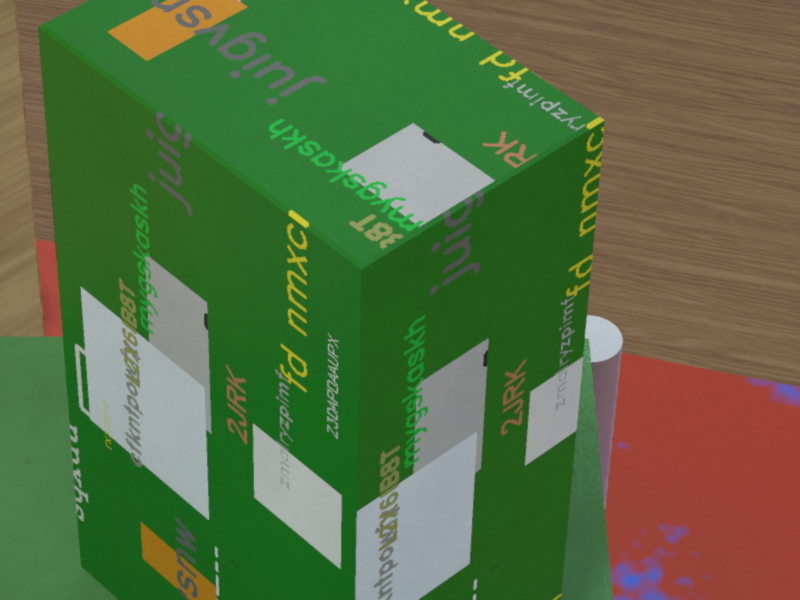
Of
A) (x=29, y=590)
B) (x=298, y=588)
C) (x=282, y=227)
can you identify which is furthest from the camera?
(x=29, y=590)

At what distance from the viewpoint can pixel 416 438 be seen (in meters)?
0.586

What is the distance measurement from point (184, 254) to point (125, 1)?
54 mm

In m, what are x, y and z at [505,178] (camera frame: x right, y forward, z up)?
(0.020, 0.559, 0.023)

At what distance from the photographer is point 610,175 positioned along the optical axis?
7.444 ft

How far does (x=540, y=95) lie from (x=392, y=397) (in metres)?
0.067

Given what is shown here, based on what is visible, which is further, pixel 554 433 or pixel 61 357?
pixel 61 357

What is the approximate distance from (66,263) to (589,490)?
0.163 metres

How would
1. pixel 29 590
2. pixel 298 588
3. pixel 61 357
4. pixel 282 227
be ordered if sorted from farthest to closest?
pixel 61 357, pixel 29 590, pixel 298 588, pixel 282 227

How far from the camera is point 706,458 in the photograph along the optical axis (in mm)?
1072

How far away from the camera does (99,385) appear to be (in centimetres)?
64.8

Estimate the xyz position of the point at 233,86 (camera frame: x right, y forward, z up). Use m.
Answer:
(-0.033, 0.576, 0.042)

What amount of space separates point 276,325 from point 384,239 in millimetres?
40

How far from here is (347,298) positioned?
0.548 m

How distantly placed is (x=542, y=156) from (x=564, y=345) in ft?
0.194

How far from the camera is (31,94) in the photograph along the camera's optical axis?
232.5 centimetres

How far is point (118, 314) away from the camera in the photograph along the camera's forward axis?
62.4 cm

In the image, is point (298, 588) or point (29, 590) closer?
point (298, 588)

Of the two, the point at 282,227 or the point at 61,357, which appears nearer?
the point at 282,227

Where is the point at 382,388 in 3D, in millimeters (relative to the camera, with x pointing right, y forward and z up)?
(-3, 567, -17)

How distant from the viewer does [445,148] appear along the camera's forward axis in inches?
22.21

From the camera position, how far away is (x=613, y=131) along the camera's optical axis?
7.572 ft

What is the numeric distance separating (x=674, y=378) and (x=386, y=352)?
552 millimetres
